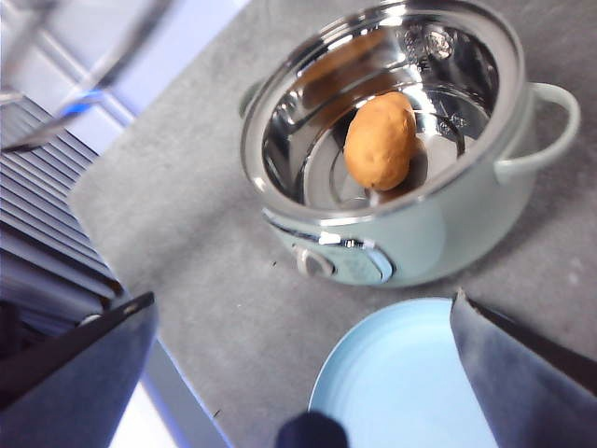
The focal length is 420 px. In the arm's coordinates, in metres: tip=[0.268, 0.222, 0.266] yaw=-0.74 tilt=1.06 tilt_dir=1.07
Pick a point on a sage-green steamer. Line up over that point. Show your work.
Sage-green steamer: pixel (410, 234)
Spot straight below the gripper: (429, 441)
Error right in the image ≈ 0.024 m (as if seen from straight overhead; perspective puts the point's pixel left of the landing spot)
Error up in the image ≈ 0.112 m
Image right, in the arm's axes = (cos(yaw), sin(yaw)) = (cos(-0.74), sin(-0.74)) = (0.738, -0.674)
Image up, in the arm's axes = (-sin(yaw), cos(yaw)) = (0.674, 0.738)
Move = error right × image right + error up × image up = 0.024 × (0.738, -0.674) + 0.112 × (0.674, 0.738) = (0.093, 0.066) m
New position = tip + move = (0.268, 0.222) + (0.093, 0.066) = (0.361, 0.288) m
Distance to move = √(0.093² + 0.066²) = 0.114 m
Lined up already (within 0.02 m)? 0.114 ≥ 0.02, so no
